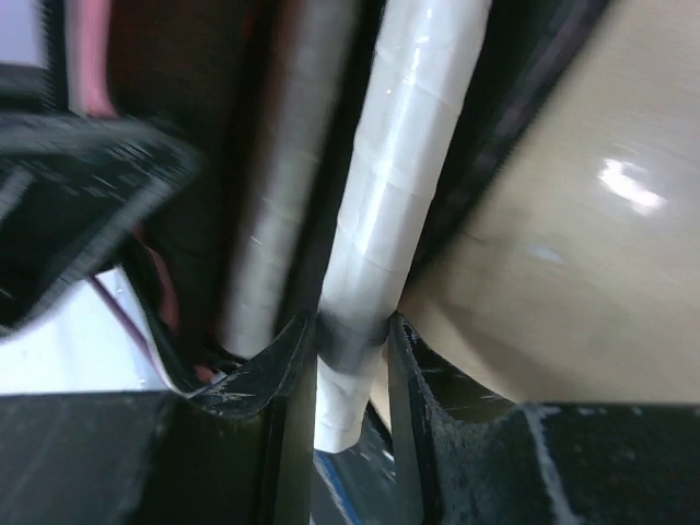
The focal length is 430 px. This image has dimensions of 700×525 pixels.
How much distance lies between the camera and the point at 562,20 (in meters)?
0.112

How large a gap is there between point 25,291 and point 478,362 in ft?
0.473

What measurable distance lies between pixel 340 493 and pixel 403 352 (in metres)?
0.178

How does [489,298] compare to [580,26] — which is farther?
[489,298]

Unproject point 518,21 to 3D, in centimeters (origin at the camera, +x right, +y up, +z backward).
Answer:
(4.5, 7.0, -12.1)

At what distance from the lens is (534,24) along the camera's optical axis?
0.118m

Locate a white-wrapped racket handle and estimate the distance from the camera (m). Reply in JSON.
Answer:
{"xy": [410, 186], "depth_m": 0.114}

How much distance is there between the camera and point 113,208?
0.105 m

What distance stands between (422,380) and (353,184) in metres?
0.059

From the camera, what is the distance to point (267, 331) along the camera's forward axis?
7.02 inches

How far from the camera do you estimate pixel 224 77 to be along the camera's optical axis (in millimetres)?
98

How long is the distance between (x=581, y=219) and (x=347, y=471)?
7.26 inches

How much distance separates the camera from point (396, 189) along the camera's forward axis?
0.114m

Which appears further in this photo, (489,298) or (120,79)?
(489,298)

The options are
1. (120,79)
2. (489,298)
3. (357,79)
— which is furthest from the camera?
(489,298)

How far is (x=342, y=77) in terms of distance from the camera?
12.1 cm

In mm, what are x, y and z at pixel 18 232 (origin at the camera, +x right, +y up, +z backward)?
(-85, 9, -106)

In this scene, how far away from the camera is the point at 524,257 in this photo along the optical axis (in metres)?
0.136
